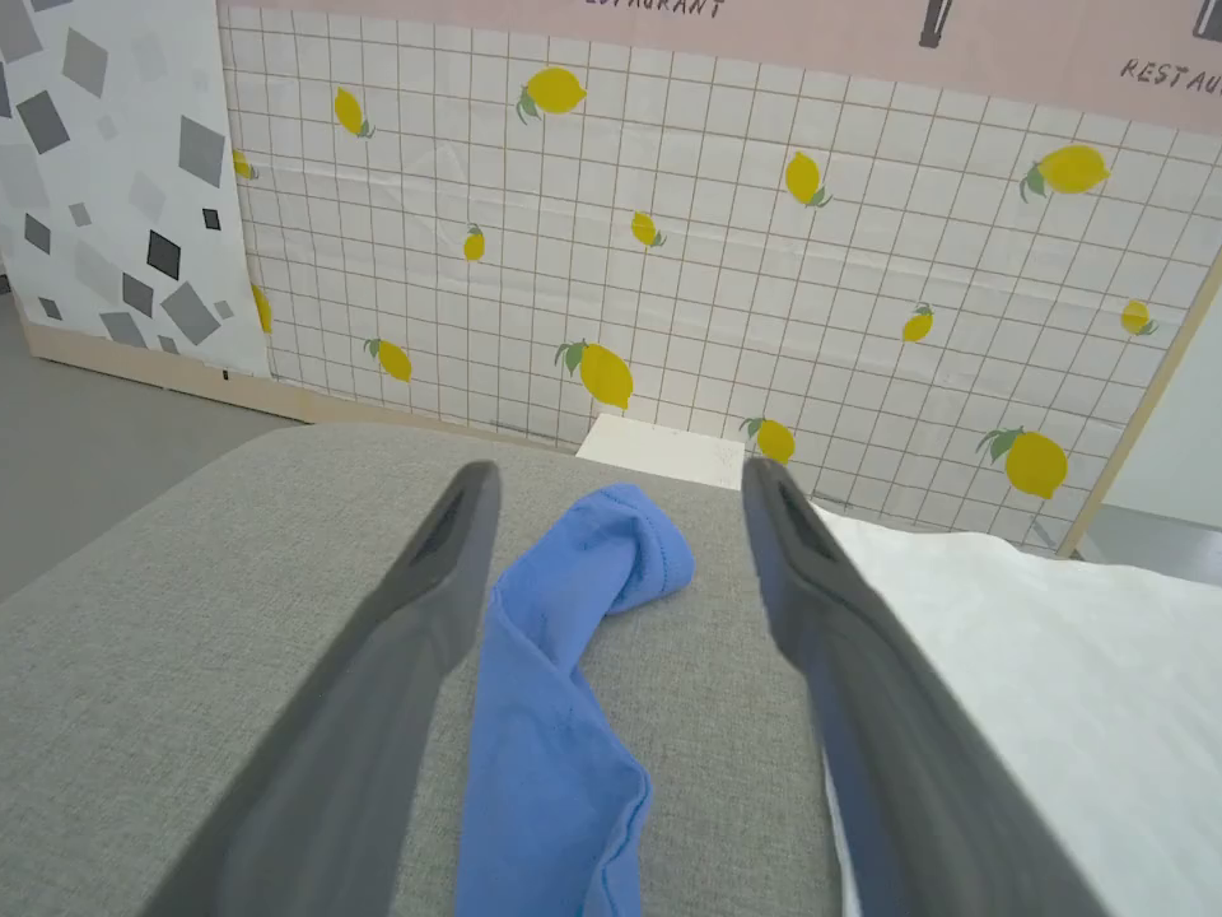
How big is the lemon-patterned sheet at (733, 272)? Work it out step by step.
Actual size: about 125.2 cm
Edges: (240, 184), (1163, 350)
Apparent size = sqrt((1163 - 240)^2 + (350 - 184)^2) = 938 px
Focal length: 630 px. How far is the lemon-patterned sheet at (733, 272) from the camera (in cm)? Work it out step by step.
Distance = focal length * actual size / apparent size = 630 * 125.2 / 938 = 84.1 cm
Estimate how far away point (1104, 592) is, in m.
0.340
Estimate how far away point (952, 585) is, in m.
0.330
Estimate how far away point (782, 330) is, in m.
0.832
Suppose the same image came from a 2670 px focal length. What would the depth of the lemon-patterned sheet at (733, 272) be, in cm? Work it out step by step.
Distance = focal length * actual size / apparent size = 2670 * 125.2 / 938 = 356.4 cm
